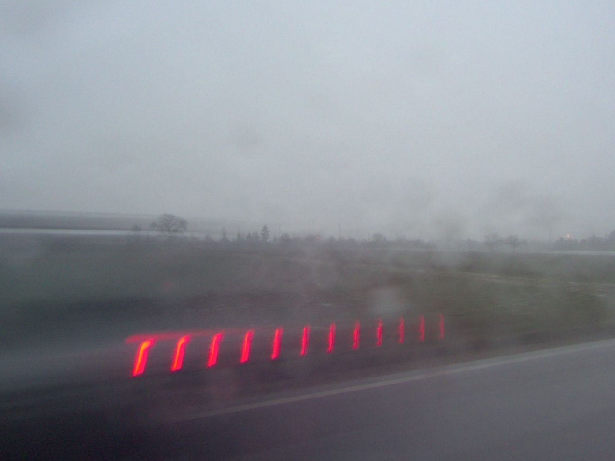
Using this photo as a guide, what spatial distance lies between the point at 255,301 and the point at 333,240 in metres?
0.57

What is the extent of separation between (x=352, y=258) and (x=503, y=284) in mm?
30655

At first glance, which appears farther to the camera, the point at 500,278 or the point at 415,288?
the point at 500,278

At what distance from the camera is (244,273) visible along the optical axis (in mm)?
2317

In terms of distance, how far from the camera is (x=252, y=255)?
223cm

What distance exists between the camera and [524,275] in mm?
36308

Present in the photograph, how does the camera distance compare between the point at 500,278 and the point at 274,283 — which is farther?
the point at 500,278

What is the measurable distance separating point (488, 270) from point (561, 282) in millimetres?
10906

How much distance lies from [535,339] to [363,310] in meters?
6.80

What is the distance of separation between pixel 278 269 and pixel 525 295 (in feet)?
85.5

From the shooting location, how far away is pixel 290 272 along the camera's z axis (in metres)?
2.40

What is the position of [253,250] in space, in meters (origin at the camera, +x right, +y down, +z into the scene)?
(-0.27, 0.10, 2.34)

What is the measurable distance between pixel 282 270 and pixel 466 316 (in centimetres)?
117

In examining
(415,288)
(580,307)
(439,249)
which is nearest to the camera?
(415,288)

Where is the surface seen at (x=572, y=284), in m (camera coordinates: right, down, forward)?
(17.88, 3.50, 29.81)

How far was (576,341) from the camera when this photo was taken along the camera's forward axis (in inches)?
309

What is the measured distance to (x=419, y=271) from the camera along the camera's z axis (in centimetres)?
281

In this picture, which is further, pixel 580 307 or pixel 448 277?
pixel 580 307

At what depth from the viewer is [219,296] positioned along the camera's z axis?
8.28ft

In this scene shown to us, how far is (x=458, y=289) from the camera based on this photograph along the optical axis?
2854mm

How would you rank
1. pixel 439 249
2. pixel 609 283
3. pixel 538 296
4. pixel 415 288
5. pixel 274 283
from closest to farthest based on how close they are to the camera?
pixel 274 283
pixel 415 288
pixel 439 249
pixel 538 296
pixel 609 283

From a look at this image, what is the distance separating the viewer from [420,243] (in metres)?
2.81

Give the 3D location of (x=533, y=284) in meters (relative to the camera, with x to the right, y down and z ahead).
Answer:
(15.24, 3.53, 30.00)
